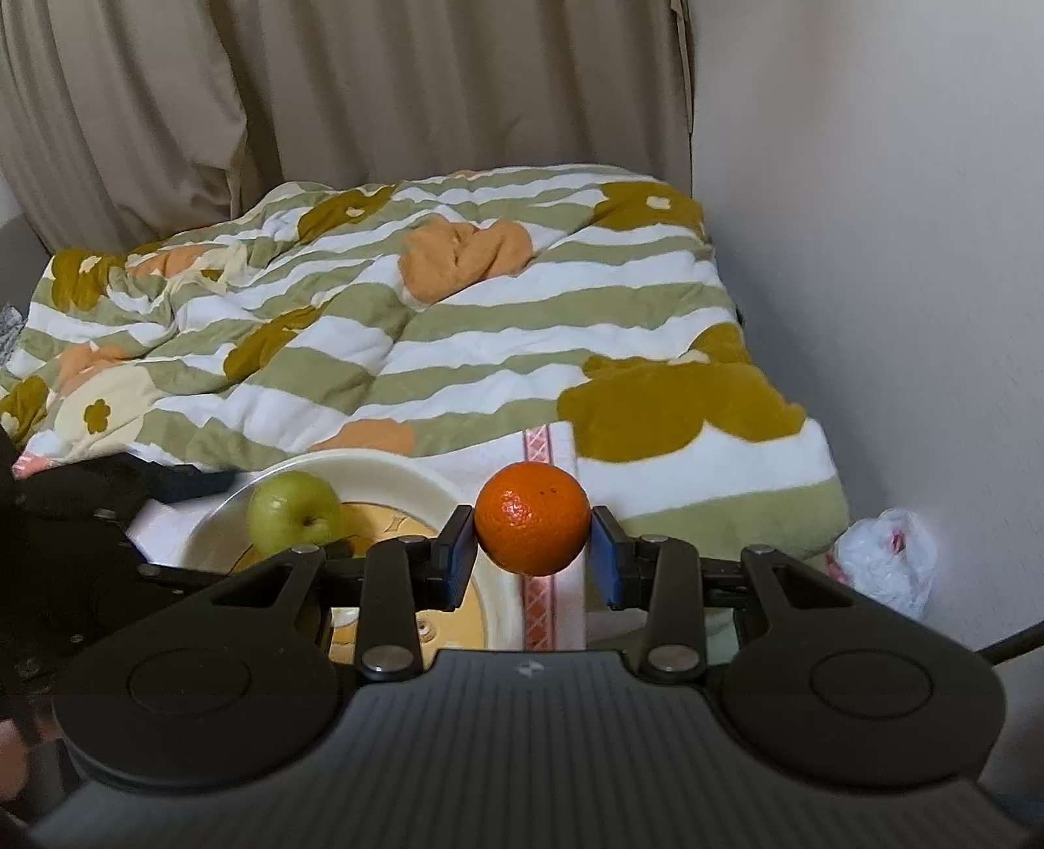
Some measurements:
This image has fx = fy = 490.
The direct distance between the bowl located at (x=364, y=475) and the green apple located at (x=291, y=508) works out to 50 millimetres.
